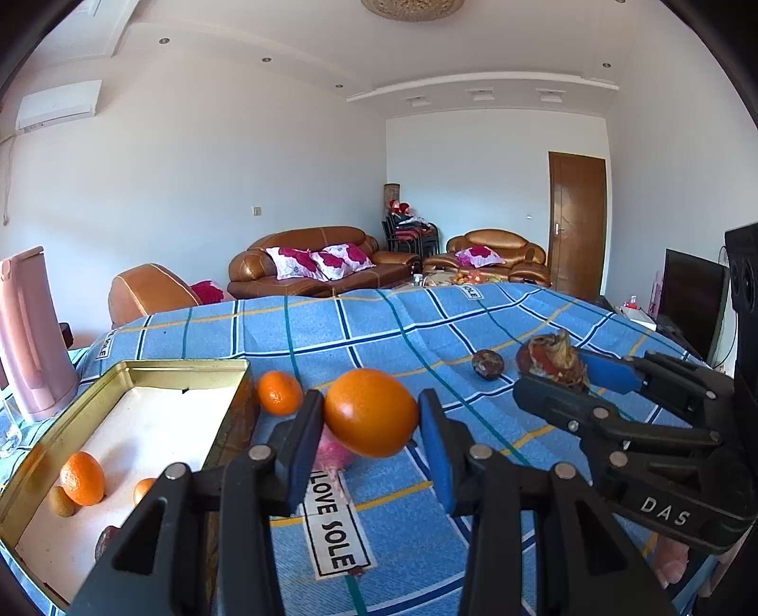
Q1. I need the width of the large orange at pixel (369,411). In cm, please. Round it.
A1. 4 centimetres

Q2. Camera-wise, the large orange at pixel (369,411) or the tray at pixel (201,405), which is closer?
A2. the large orange

